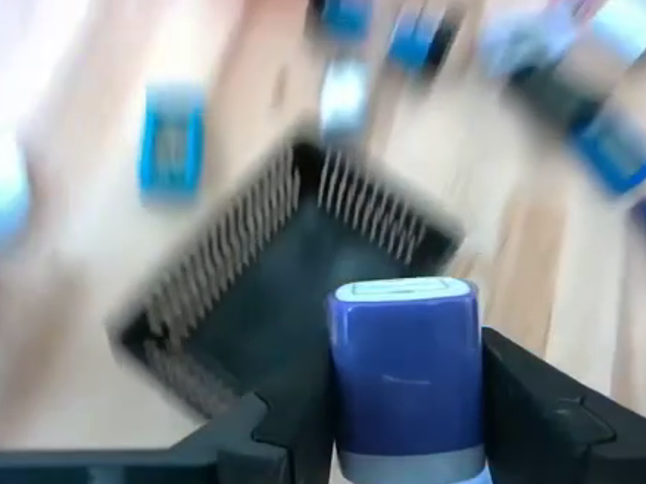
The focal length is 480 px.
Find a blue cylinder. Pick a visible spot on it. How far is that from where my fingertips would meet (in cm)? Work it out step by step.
Where the fingertips would meet: at (406, 348), depth ~ 11.0 cm
Blue cylinder: at (405, 319), depth ~ 8.2 cm
Ahead = object depth - fingertip depth = 8.2 - 11.0 = -2.8 cm
Right of the fingertips ~ -0.3 cm
Down from the fingertips ~ -1.0 cm
Straight-line distance = sqrt(ahead**2 + right**2 + down**2) = sqrt((-2.8)**2 + (-0.3)**2 + (-1.0)**2) = 3.0 cm
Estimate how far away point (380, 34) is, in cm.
36.9
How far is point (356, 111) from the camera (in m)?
0.34
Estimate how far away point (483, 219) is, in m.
0.33
